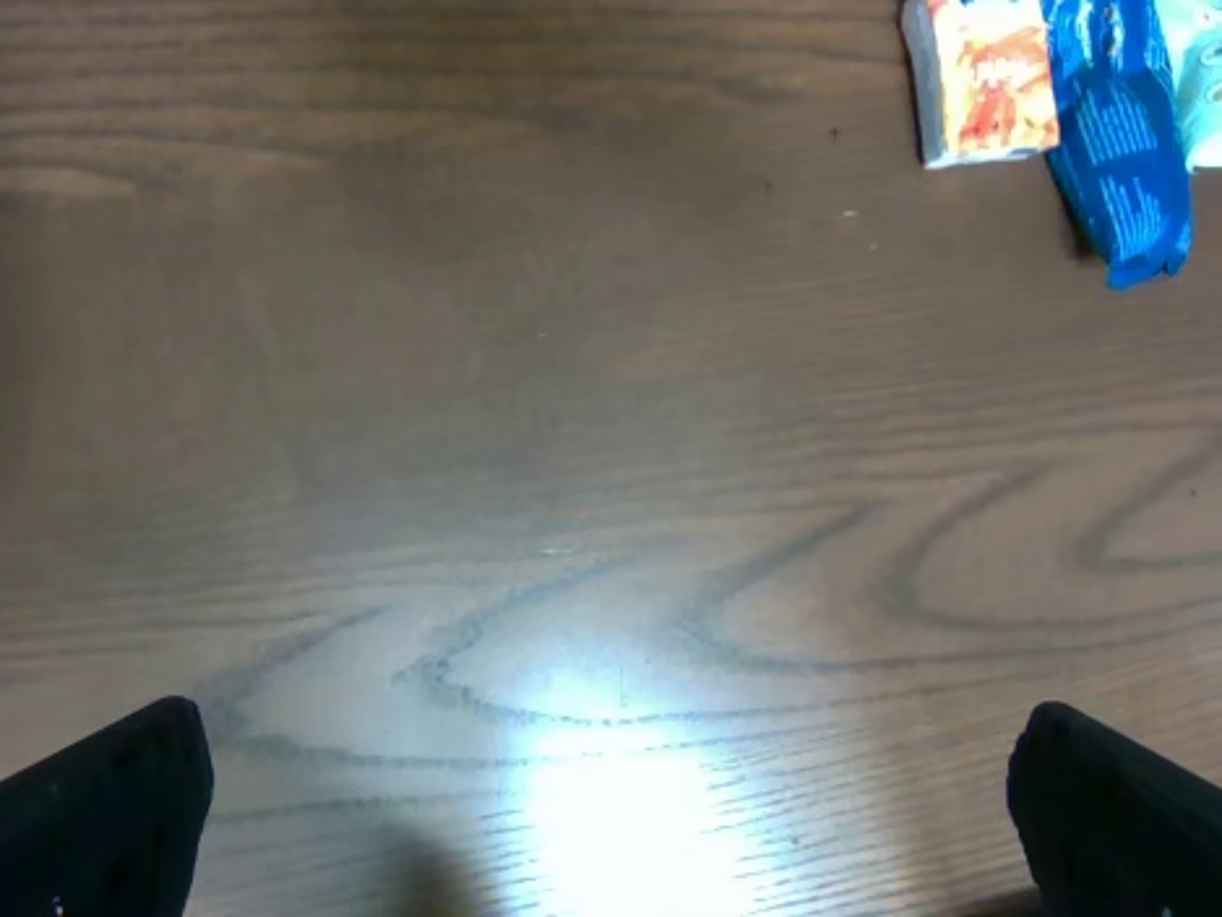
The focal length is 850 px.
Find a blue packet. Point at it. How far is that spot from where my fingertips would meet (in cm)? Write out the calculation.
Where the fingertips would meet: pixel (595, 749), depth ≈ 9.5 cm
Blue packet: pixel (1116, 160), depth ≈ 36.7 cm
Ahead = object depth - fingertip depth = 36.7 - 9.5 = 27.2 cm
Right of the fingertips ≈ 22.5 cm
Down from the fingertips ≈ -16.1 cm
Total distance = sqrt(ahead^2 + right^2 + down^2) = sqrt(27.2^2 + 22.5^2 + (-16.1)^2) = 38.8 cm
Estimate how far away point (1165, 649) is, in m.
0.41
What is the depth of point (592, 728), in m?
0.37
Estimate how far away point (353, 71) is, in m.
0.34
